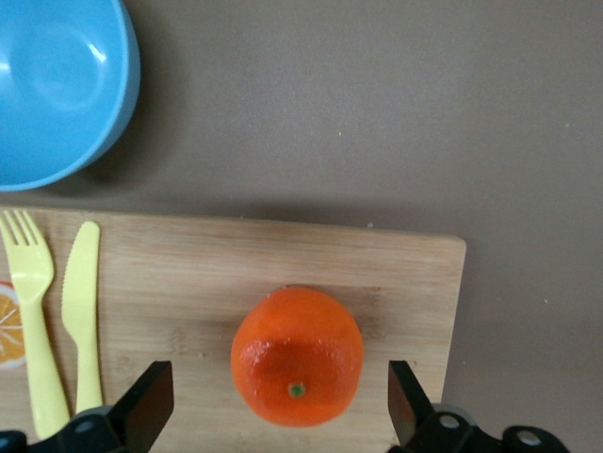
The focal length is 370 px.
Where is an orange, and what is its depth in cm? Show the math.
Pixel: (297, 357)
Opposite edges: (290, 425), (303, 287)
Span in the image = √((303 − 290)² + (425 − 287)²) = 139 px
Physical span ≈ 7.4 cm
Distance from the camera = focal length × physical span ÷ span in the image = 370 × 7.4 ÷ 139 = 19.7 cm
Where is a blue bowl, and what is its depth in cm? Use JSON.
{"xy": [53, 85], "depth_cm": 21.1}
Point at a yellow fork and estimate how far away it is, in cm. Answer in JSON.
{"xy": [33, 311], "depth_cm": 22.5}
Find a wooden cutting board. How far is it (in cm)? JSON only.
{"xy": [188, 283], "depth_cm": 23.1}
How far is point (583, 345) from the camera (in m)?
0.260
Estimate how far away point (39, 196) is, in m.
0.232
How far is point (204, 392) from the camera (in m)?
0.245
